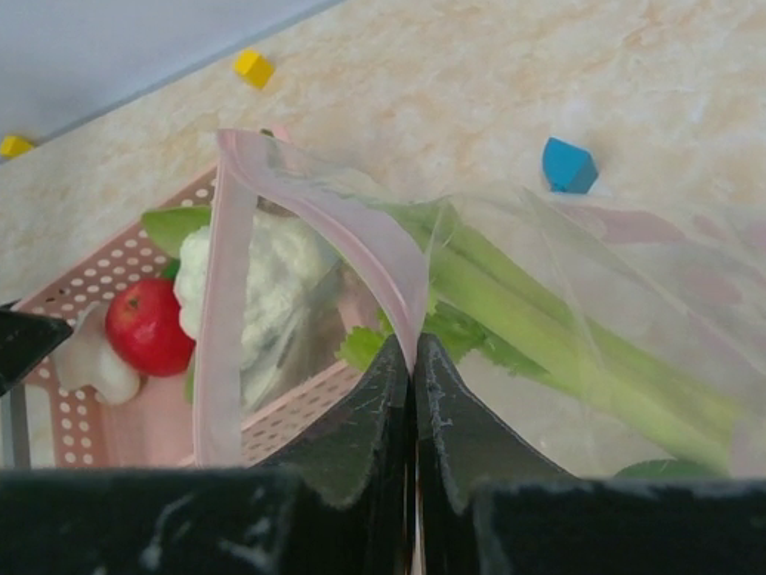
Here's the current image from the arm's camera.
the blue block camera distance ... 42.0 centimetres
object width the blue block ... 3.7 centimetres
